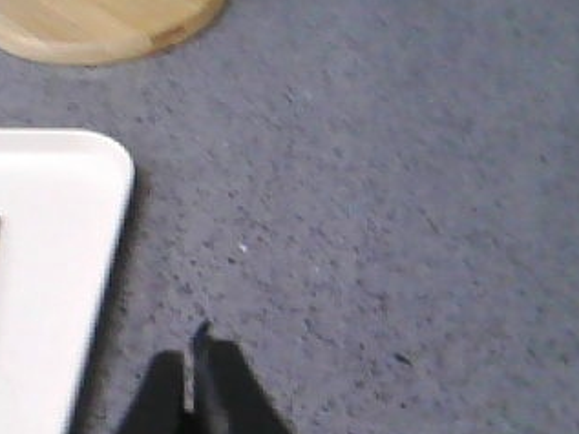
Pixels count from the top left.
The point at 234,90 lies at roughly 46.1 cm from the camera.
The point at 428,385 lies at roughly 31.9 cm from the camera.
The point at 59,340 lies at roughly 32.9 cm from the camera.
The point at 371,17 lies at roughly 51.7 cm from the camera.
The point at 461,423 lies at roughly 30.8 cm from the camera.
